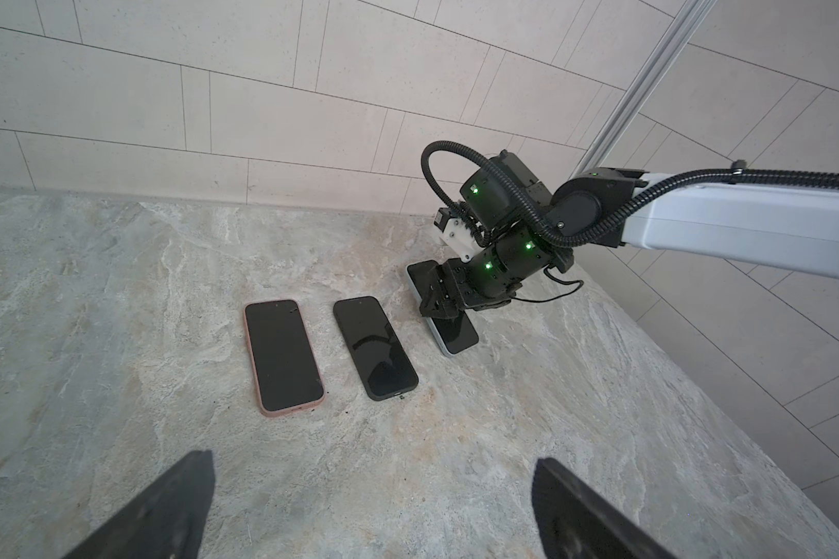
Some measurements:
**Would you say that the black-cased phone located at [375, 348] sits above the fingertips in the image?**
yes

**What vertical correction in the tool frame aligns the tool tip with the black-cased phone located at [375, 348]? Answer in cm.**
21.0 cm down

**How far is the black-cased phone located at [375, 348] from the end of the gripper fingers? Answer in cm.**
37.6 cm

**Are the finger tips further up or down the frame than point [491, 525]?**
up

